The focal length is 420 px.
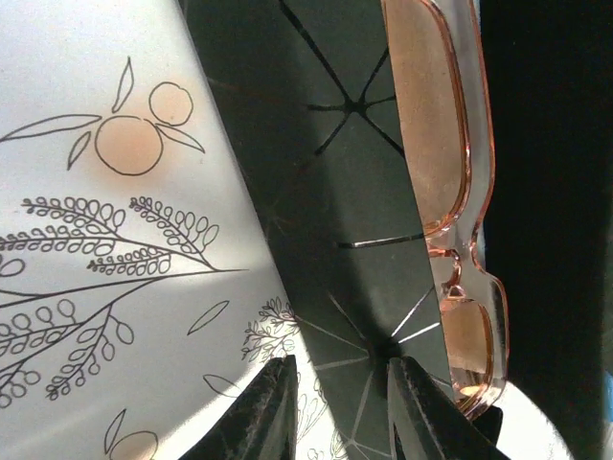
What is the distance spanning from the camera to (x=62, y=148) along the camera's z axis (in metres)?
0.069

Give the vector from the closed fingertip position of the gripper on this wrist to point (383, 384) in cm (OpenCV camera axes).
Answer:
(1.0, 0.2, 0.2)

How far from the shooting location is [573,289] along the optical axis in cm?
11.6

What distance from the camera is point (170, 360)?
8.8 centimetres

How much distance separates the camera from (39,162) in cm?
6.7

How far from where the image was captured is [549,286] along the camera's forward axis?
120mm

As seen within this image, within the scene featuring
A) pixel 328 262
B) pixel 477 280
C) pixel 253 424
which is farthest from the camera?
pixel 477 280

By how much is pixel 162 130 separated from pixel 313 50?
3.3cm

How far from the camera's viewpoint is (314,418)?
121 mm

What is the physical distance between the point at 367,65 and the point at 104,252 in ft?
0.183

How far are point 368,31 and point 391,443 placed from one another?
97 millimetres

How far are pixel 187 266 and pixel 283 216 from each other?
0.88 inches

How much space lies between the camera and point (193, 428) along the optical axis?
94mm

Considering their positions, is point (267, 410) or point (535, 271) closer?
point (267, 410)

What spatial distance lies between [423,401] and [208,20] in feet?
0.248

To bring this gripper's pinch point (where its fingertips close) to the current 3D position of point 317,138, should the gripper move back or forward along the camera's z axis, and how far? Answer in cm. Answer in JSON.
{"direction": "back", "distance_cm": 2.5}

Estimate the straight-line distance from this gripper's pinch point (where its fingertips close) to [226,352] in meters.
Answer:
0.027

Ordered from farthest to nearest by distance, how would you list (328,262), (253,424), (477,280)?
(477,280)
(328,262)
(253,424)

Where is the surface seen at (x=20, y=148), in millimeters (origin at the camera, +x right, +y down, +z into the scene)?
(-43, -12, 65)

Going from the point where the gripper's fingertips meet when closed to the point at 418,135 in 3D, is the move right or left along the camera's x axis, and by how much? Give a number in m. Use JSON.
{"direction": "right", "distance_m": 0.019}

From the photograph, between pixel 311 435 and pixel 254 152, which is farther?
pixel 311 435

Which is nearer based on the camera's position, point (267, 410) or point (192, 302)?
point (267, 410)

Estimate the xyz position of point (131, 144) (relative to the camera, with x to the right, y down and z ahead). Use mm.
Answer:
(-31, -15, 76)

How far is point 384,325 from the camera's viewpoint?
0.088m

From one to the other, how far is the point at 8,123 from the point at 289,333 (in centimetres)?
7.4

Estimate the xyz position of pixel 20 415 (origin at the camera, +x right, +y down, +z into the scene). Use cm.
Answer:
(-4.7, 3.1, 7.1)

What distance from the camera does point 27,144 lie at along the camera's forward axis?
2.59 inches
